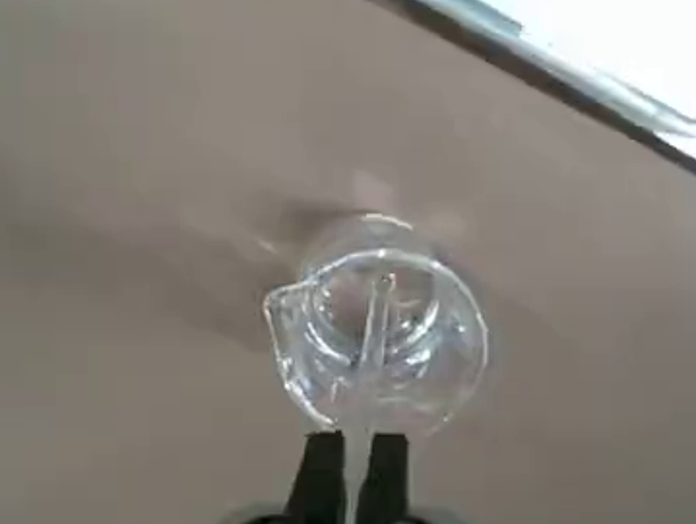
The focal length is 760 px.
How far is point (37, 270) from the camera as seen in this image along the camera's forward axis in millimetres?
280

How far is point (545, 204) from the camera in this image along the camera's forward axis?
0.911 ft

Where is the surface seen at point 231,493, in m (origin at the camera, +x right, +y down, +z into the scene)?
(-0.045, 0.091, 0.303)

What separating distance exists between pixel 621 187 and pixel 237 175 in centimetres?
14.3

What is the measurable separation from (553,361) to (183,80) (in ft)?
0.572

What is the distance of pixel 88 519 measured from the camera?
304 mm

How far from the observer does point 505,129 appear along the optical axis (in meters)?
0.271

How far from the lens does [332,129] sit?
269 millimetres

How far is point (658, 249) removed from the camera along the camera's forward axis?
283 mm

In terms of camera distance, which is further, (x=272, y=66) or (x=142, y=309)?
(x=142, y=309)

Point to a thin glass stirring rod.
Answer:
(382, 317)

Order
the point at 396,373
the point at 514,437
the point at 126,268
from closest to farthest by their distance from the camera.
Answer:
the point at 396,373 → the point at 126,268 → the point at 514,437

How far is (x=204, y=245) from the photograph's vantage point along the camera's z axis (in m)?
0.279

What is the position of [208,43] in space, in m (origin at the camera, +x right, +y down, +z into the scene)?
(-0.048, -0.076, 0.261)

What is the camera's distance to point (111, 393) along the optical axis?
292mm

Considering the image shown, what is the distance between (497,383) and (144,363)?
13.5 cm

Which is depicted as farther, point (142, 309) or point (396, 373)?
point (142, 309)
